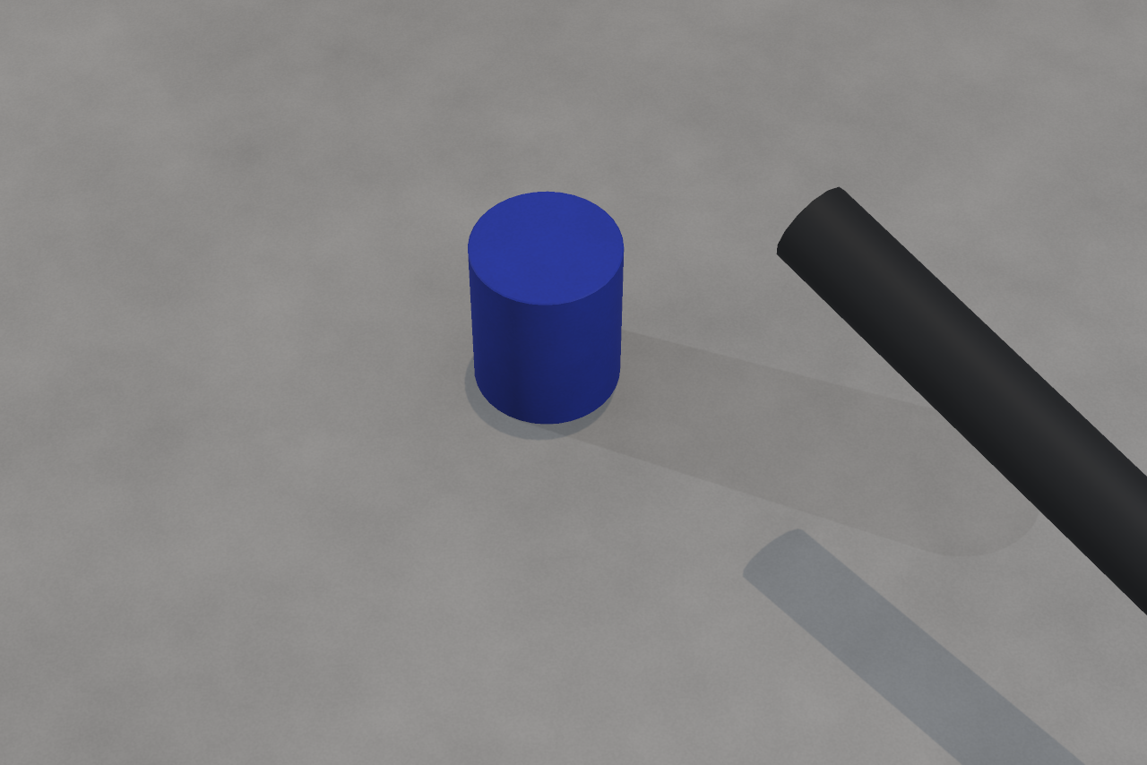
closest to cam between the cylinder at [546, 306] and pixel [967, 432]?
=> Pixel [967, 432]
Now determine: pixel [1049, 475] or pixel [869, 204], which is farther from the camera?
=> Pixel [869, 204]
Check which of pixel [556, 326] and pixel [944, 344] is farther from the camera.
=> Pixel [556, 326]
From the cylinder at [546, 306], how far is pixel [967, 432]?
=> Approximately 0.14 m
For this image, determine the depth of pixel [833, 451].
=> Approximately 0.59 m
Distance of pixel [483, 356] from camera < 0.7 m? Answer yes or no.
=> Yes
